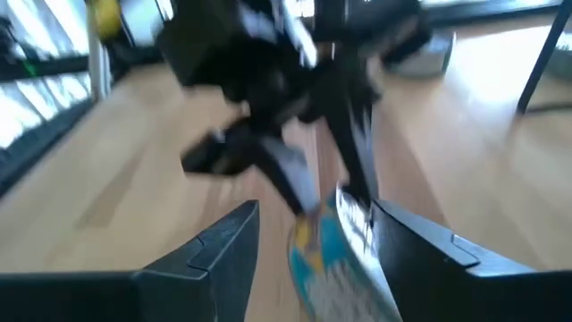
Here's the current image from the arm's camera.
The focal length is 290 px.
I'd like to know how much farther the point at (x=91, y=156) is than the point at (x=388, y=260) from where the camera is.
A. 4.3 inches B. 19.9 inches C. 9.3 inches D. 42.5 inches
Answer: C. 9.3 inches
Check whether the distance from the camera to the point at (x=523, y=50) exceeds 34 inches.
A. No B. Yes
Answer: A. No
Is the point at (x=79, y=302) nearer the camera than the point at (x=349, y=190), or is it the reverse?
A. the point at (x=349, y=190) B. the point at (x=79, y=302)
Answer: B. the point at (x=79, y=302)
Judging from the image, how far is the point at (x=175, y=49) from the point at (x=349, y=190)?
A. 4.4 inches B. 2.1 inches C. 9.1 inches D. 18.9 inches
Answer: A. 4.4 inches
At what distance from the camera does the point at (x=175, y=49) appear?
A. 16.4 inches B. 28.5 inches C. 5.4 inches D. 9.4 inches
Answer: C. 5.4 inches
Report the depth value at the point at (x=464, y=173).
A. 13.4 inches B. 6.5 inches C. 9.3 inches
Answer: C. 9.3 inches
